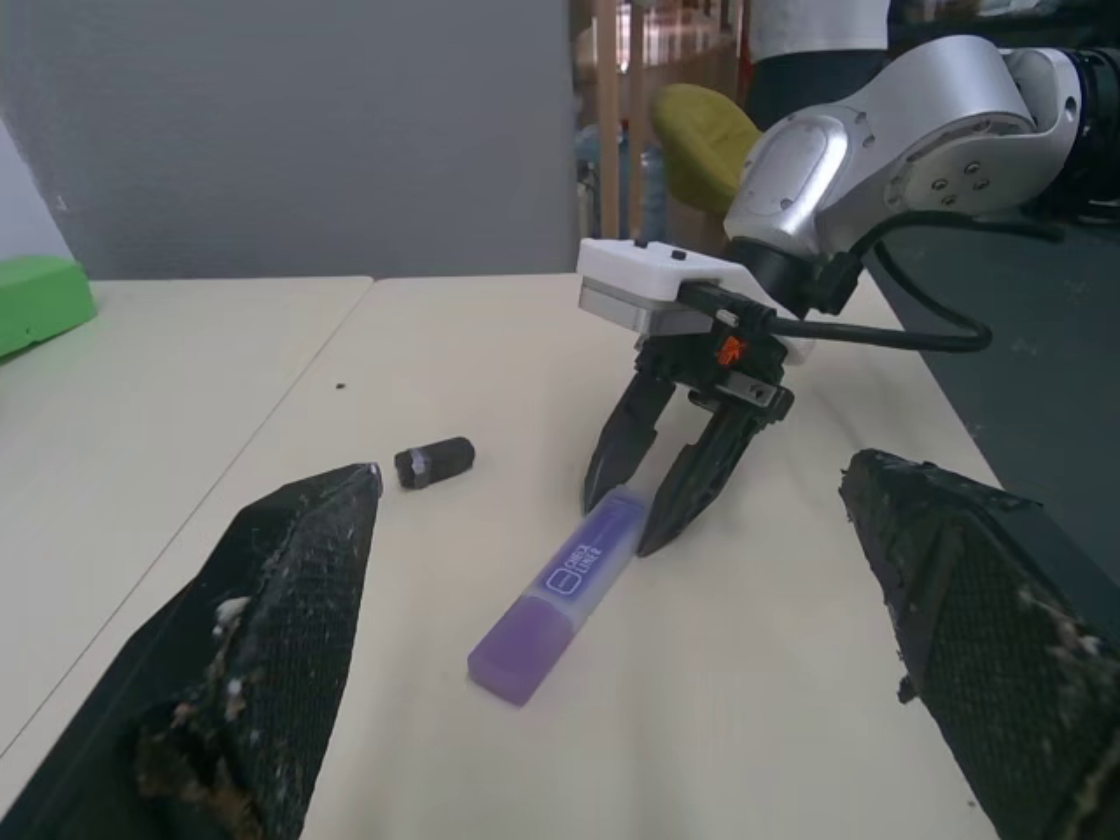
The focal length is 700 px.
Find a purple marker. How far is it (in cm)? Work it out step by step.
Position in the image: (522, 646)
Endpoints: (539, 575), (588, 615)
Span in pixels = sqrt((588 - 539)**2 + (615 - 575)**2) = 63 px
Real span ~ 2.5 cm
Distance = focal length * real span / span in pixels = 700 * 2.5 / 63 = 27.8 cm
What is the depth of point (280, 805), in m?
0.065
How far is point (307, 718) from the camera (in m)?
0.072
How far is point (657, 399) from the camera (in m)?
0.320
